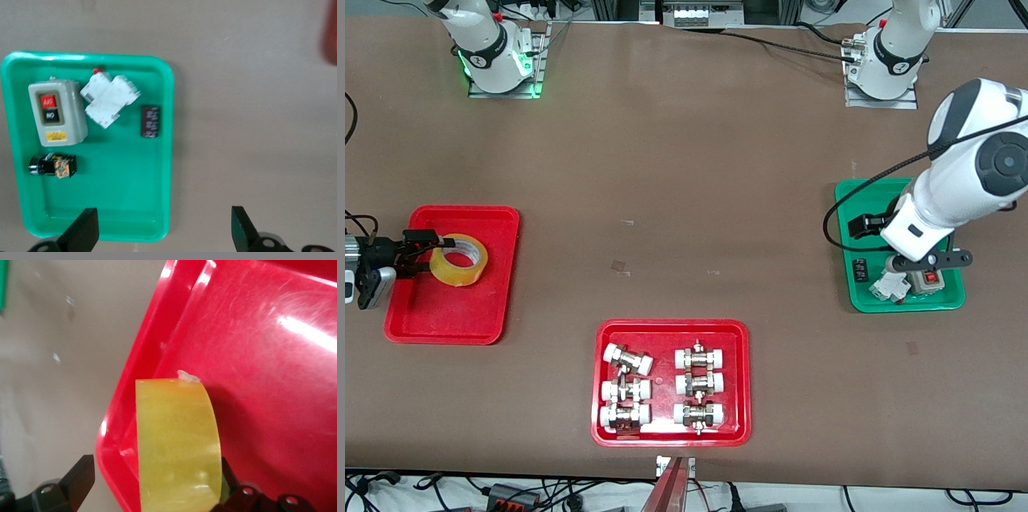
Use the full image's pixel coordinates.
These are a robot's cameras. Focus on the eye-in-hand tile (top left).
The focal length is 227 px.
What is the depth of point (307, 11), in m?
0.339
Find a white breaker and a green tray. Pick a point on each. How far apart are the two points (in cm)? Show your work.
White breaker: pixel (108, 99), depth ~ 34.2 cm
Green tray: pixel (108, 205), depth ~ 43.1 cm
Offset in the image plane ~ 19.4 cm
Depth offset = 43.1 - 34.2 = 8.9 cm
Straight-line distance = sqrt(offset in the image plane**2 + depth offset**2) = sqrt(19.4**2 + 8.9**2) = 21.3 cm
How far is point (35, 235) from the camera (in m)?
0.413
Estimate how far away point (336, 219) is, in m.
0.438
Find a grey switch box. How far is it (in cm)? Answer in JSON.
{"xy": [56, 111], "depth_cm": 33.0}
